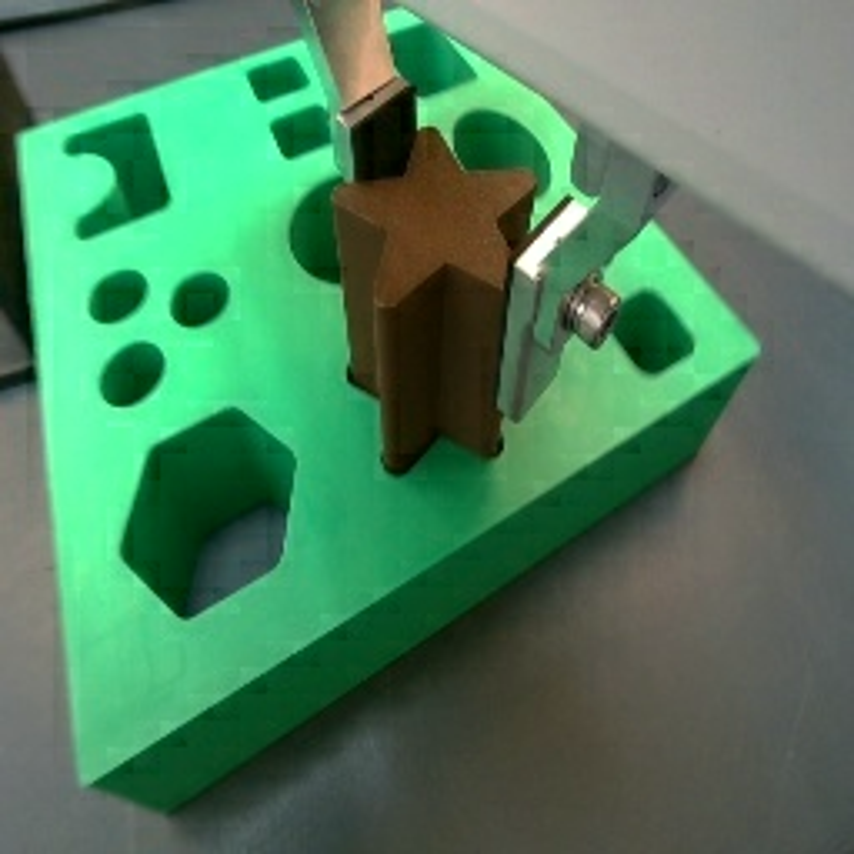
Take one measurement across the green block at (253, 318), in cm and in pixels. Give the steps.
True size ≈ 23.8 cm
Edges: (107, 104), (456, 617)
Apparent size = sqrt((456 - 107)^2 + (617 - 104)^2) = 620 px
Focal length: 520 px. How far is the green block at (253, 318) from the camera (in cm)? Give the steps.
Distance = focal length * true size / apparent size = 520 * 23.8 / 620 = 20.0 cm
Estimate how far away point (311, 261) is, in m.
0.234
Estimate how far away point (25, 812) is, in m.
0.164
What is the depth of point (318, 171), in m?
0.224
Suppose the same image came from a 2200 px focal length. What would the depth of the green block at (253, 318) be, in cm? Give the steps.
Distance = focal length * true size / apparent size = 2200 * 23.8 / 620 = 84.5 cm
